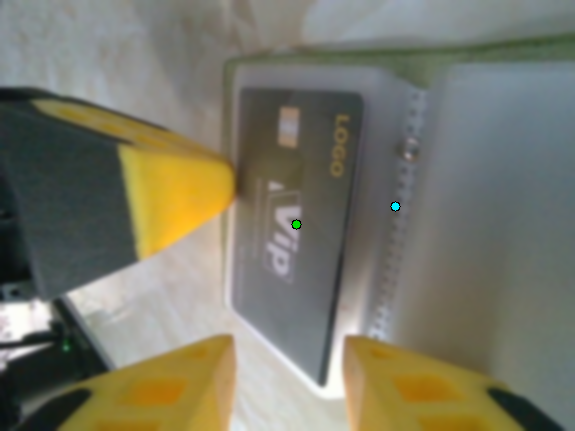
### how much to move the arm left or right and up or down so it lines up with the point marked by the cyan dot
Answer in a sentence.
Getting the TCP in line with the point marked by the cyan dot takes 2.8 centimeters right and 3.5 centimeters up.

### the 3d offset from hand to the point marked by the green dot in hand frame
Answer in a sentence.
The displacement from the fingertips to the point marked by the green dot in the end-effector frame is 0.2 centimeters right, 2.5 centimeters up and 2.7 centimeters forward.

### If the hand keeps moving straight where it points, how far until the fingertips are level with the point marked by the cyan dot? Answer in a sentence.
Ignoring sideways offset, the point marked by the cyan dot is ahead of the fingertips along the tool axis by 1.7 centimeters.

